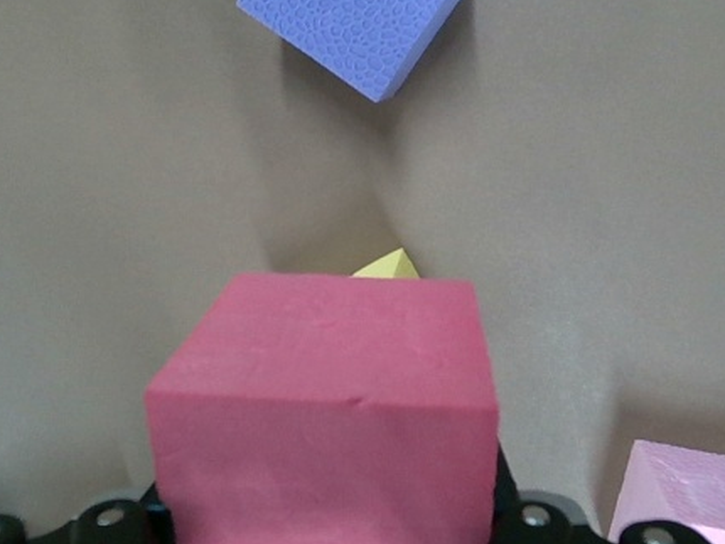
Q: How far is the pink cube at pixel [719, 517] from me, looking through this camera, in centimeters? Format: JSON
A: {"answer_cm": 26.3}
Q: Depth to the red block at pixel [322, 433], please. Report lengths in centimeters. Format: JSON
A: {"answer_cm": 11.3}
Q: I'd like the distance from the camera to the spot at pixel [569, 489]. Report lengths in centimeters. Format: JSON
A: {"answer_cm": 32.5}
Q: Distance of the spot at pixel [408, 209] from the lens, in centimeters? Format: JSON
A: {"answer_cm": 29.6}
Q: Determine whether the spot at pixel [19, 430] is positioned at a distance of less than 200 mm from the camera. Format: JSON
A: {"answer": false}
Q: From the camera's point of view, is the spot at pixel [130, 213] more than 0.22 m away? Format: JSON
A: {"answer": true}
